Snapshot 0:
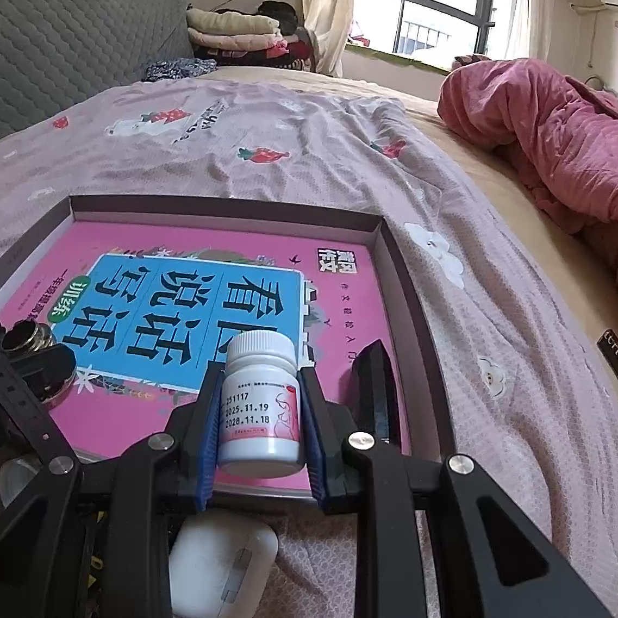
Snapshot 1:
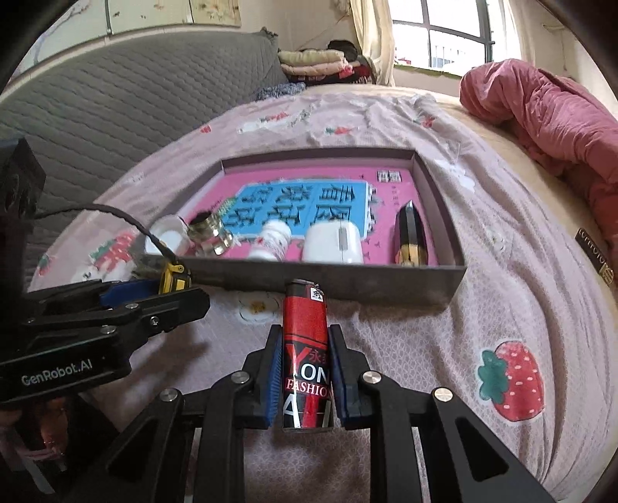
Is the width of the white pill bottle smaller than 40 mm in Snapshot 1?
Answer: Yes
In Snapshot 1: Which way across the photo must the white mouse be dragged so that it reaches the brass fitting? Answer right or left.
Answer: Left
